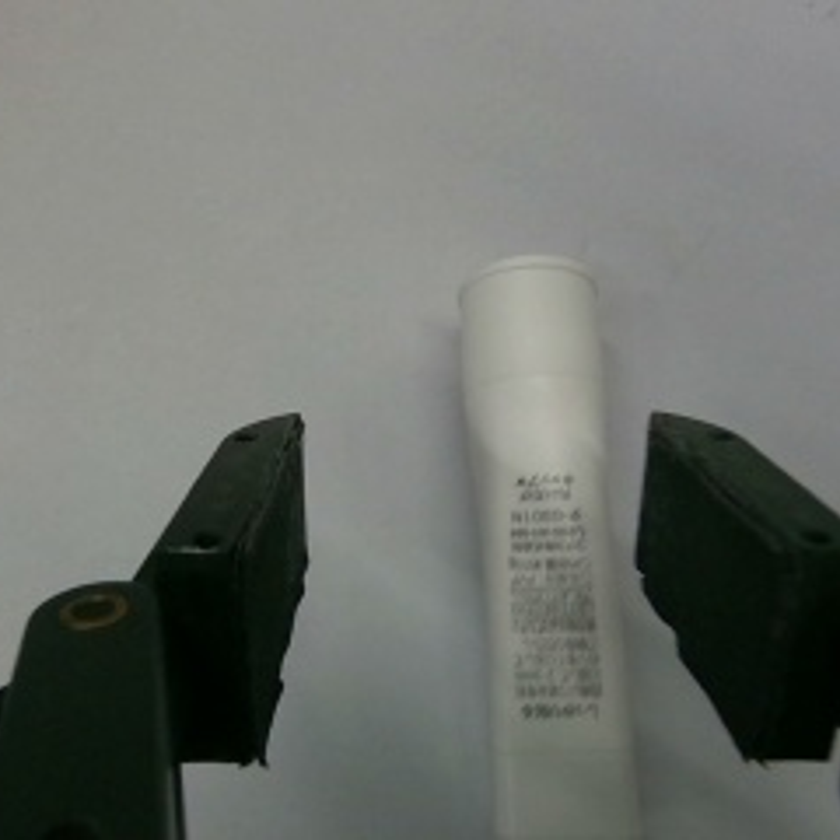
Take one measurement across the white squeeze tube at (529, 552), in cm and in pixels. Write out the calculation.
Actual span ≈ 1.9 cm
Edge pixels: (485, 556), (607, 547)
Span in the image = √((607 - 485)² + (556 - 547)²) = 122 px
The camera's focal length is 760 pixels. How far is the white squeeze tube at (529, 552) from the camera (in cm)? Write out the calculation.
Depth = focal length · actual span / span in the image = 760 · 1.9 / 122 = 11.8 cm
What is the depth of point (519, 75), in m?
0.17
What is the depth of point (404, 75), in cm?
17.0
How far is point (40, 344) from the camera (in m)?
0.16
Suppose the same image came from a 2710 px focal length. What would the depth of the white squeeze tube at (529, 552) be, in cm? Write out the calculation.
Depth = focal length · actual span / span in the image = 2710 · 1.9 / 122 = 42.2 cm
